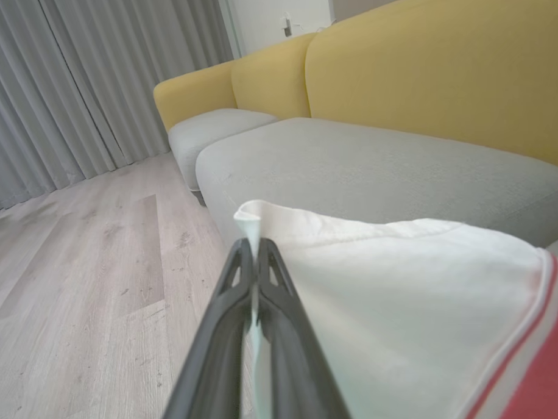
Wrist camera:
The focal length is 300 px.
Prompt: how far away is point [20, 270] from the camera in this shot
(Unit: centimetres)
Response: 139.7

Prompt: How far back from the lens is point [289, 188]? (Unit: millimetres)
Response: 648

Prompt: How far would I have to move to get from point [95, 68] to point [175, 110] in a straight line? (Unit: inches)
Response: 44.5

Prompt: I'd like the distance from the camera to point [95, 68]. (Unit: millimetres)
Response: 2701

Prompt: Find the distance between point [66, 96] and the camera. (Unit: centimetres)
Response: 267.0

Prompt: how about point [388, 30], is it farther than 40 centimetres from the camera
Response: Yes.

